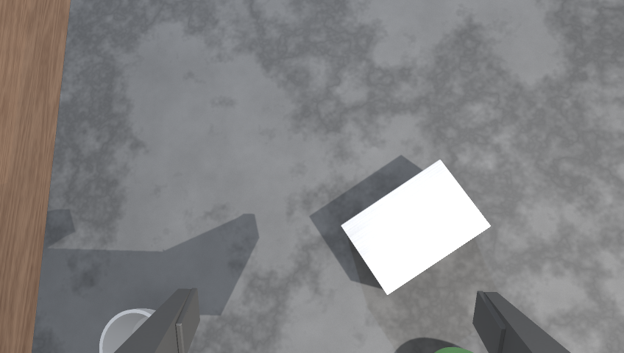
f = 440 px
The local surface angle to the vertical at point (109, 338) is 3 degrees.
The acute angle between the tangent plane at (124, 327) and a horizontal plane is 77 degrees.
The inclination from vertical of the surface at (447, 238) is 90 degrees.
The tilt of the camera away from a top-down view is 13 degrees.
